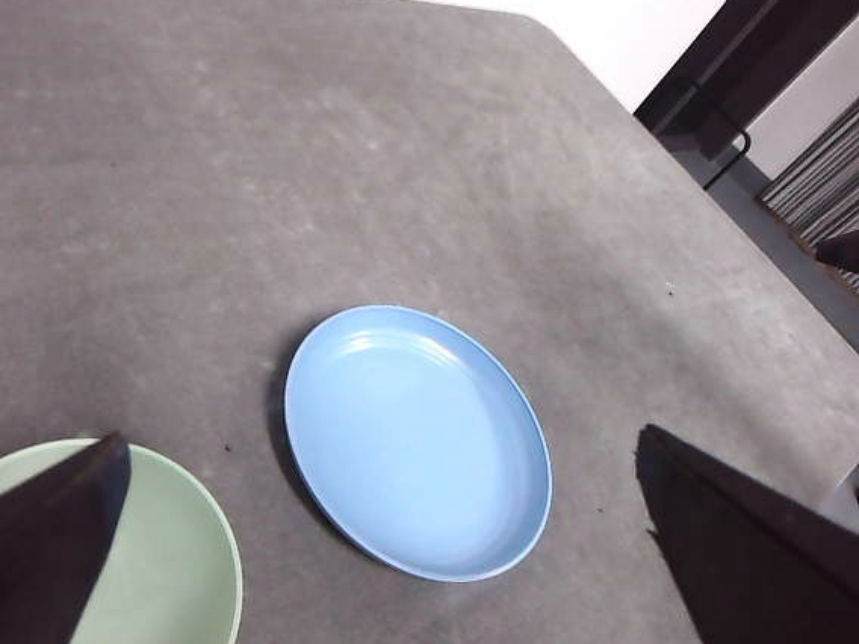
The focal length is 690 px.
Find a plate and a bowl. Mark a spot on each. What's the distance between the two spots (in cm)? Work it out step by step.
Plate: pixel (413, 440), depth ≈ 47.6 cm
Bowl: pixel (171, 555), depth ≈ 35.4 cm
Gap in the image plane ≈ 13.2 cm
Depth gap = 47.6 - 35.4 = 12.2 cm
Distance = √(gap in the image plane² + depth gap²) = √(13.2² + 12.2²) = 18.0 cm
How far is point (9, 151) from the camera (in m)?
0.48
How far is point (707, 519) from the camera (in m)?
0.10
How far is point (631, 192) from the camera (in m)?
0.90
